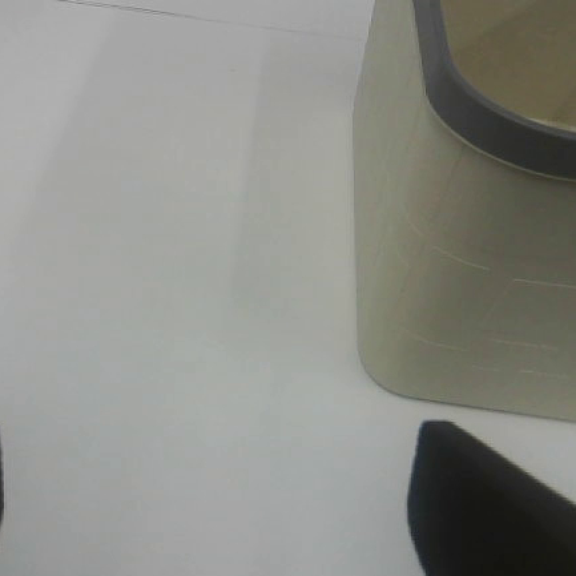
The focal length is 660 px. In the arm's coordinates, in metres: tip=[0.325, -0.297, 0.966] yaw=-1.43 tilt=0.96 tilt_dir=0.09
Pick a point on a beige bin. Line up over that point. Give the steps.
Beige bin: pixel (472, 294)
Where the gripper would land: below the image
Offset right in the image ≈ 0.143 m
Offset up in the image ≈ 0.138 m
Image right, in the arm's axes = (cos(yaw), sin(yaw)) = (cos(-1.43), sin(-1.43)) = (0.140, -0.990)
Image up, in the arm's axes = (-sin(yaw), cos(yaw)) = (0.990, 0.140)
Move = offset right × image right + offset up × image up = 0.143 × (0.140, -0.990) + 0.138 × (0.990, 0.140) = (0.157, -0.122) m
Target = tip + move = (0.325, -0.297) + (0.157, -0.122) = (0.482, -0.419) m
Distance to move = √(0.157² + (-0.122)²) = 0.199 m
Lined up before the move (within 0.02 m)? 0.199 ≥ 0.02, so no
